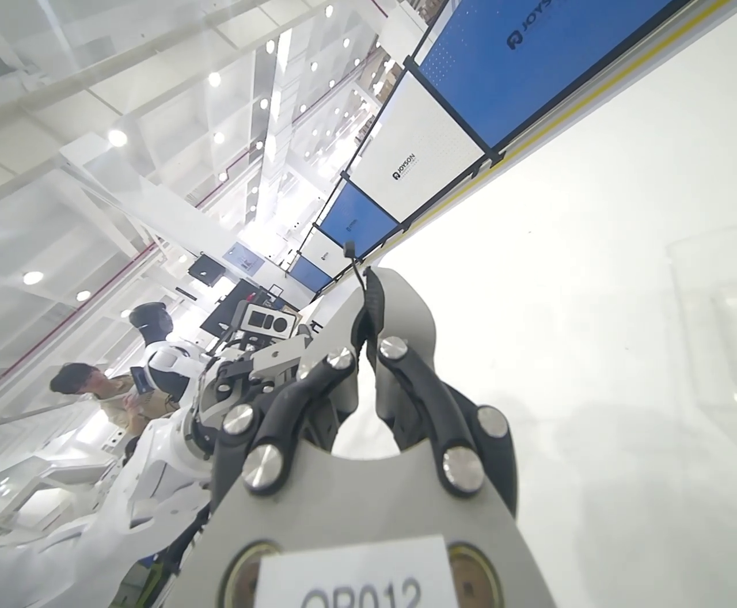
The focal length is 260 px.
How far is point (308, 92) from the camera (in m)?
4.754
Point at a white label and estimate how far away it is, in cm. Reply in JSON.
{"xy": [398, 573], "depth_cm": 4.4}
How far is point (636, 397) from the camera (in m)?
0.148
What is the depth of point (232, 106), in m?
3.741
